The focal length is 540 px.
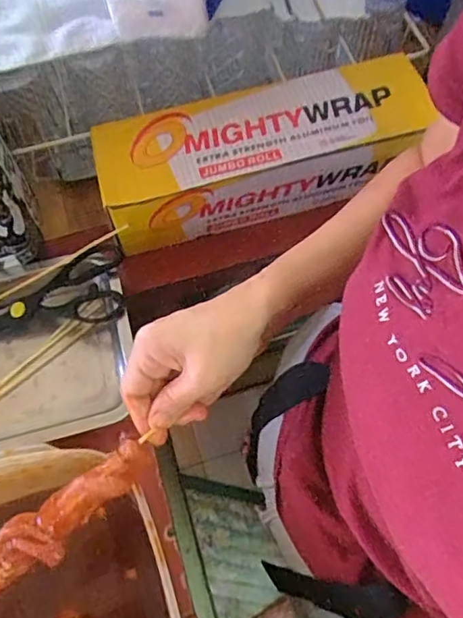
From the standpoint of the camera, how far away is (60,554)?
0.355 m

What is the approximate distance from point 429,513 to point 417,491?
1.0 centimetres

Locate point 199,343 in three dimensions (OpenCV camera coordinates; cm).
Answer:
(-2.1, 2.2, 35.3)

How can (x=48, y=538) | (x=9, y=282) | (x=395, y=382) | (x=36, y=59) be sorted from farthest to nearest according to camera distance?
1. (x=9, y=282)
2. (x=36, y=59)
3. (x=48, y=538)
4. (x=395, y=382)

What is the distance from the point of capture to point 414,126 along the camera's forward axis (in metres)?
0.543

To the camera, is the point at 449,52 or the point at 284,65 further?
the point at 284,65

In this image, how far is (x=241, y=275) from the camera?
0.625 metres

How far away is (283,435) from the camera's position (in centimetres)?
44.6

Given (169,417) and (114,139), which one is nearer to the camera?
(169,417)

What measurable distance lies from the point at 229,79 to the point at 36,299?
0.314 meters

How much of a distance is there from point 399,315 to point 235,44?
0.394m

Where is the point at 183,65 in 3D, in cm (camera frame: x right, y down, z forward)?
(-4.9, -25.1, 53.3)

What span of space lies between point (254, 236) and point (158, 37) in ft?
0.810

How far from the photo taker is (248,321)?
0.362 m

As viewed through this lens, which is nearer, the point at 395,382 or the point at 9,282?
the point at 395,382

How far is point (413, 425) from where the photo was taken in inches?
10.36

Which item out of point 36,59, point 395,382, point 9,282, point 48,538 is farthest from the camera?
point 9,282

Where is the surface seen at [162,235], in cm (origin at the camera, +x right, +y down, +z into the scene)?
(-7.7, -8.2, 59.1)

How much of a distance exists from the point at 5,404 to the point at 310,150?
0.402 metres

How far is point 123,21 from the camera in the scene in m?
0.484

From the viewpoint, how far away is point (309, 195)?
60.4cm

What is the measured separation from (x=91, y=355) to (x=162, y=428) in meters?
0.212

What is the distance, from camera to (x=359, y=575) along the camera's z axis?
386mm
